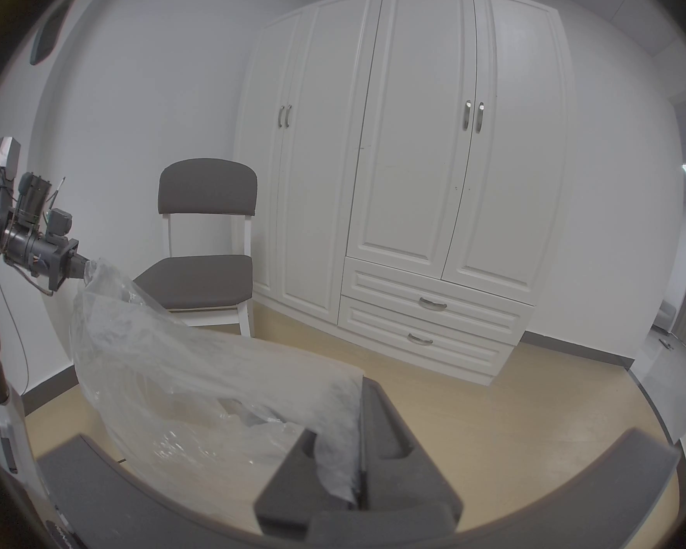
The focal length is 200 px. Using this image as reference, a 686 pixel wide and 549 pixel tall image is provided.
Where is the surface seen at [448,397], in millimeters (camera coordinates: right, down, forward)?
(436, 516, 692)

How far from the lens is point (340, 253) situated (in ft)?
2.841

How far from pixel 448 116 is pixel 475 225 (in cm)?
39.6

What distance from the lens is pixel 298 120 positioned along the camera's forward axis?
2.515 ft

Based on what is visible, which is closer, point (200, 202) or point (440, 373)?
point (200, 202)

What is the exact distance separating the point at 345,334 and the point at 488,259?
0.735 m

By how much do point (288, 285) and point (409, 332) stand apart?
66.1 centimetres

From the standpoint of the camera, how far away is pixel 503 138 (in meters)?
0.468

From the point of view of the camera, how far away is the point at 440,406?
2.144 ft

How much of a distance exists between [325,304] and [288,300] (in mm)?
244

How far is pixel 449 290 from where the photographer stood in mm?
697

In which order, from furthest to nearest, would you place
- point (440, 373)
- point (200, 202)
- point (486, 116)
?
point (440, 373) → point (200, 202) → point (486, 116)

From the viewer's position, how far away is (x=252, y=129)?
88.4cm

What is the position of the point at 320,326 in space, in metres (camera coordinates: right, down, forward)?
(-0.121, 0.279, 1.058)

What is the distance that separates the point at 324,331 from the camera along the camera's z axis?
1059 millimetres

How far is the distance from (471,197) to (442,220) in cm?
12.9

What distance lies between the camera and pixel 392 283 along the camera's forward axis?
0.792m

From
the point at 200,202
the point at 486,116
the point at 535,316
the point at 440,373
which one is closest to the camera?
the point at 486,116

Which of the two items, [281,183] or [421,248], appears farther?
[281,183]

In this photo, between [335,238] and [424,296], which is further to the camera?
[335,238]

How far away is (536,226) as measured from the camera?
49.7 cm

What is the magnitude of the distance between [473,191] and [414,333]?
1.985 feet

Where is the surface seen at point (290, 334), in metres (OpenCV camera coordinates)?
(-0.273, 0.311, 1.006)
